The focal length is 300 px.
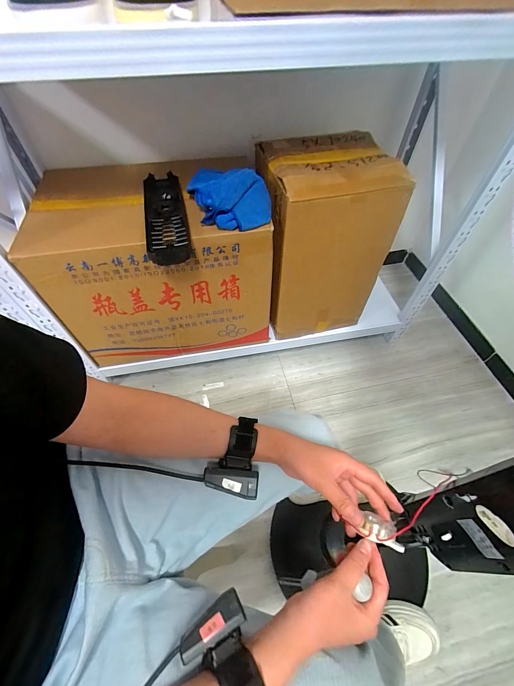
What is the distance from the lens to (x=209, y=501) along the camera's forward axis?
401 mm

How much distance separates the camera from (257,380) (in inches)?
45.26

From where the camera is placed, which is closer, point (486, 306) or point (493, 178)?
point (493, 178)

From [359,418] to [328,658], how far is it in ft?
2.610

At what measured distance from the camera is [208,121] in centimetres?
73.6

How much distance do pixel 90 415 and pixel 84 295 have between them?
53.5 cm

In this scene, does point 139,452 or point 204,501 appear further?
point 204,501

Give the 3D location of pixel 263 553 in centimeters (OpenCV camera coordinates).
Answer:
(1.7, 57.0, 80.3)

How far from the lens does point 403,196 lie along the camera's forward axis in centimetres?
68.7

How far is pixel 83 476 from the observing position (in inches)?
14.33

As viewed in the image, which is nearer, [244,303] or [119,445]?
[119,445]

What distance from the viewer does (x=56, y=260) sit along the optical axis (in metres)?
0.654

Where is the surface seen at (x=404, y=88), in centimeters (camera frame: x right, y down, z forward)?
(43.1, -74.3, 86.5)

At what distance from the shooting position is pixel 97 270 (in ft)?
2.259

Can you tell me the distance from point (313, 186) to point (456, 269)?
2.885 ft

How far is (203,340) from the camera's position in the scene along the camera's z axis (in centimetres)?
98.0

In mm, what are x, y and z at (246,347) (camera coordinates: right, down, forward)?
(-38, 16, 1063)

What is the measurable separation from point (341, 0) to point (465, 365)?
1.196 meters

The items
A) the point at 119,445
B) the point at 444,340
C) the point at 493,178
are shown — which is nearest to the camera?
the point at 119,445

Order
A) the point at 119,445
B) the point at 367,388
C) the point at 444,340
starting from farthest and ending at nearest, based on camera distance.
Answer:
the point at 444,340
the point at 367,388
the point at 119,445

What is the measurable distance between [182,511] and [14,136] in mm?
1038

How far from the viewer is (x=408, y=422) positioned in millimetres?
1052

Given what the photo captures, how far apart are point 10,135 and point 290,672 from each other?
1.222m
